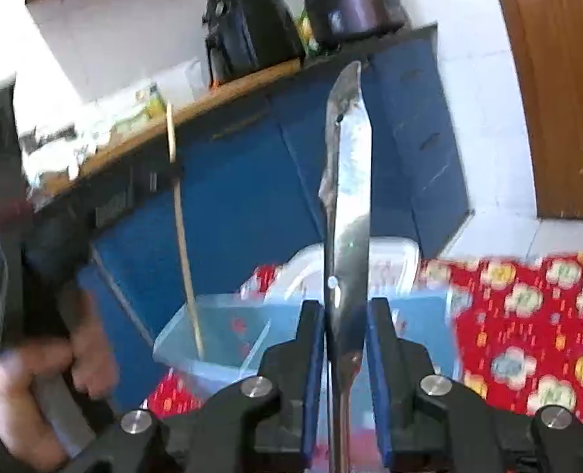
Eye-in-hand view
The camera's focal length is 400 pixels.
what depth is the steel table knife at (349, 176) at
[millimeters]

It's 130 mm away.

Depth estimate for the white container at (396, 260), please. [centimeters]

The depth is 36 cm.

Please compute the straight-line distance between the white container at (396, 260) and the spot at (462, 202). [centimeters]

Estimated: 125 cm.

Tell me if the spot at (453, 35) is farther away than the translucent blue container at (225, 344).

yes

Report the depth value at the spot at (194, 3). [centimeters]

117 cm.

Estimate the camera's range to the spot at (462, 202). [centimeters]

The camera is 146 cm from the spot at (462, 202).

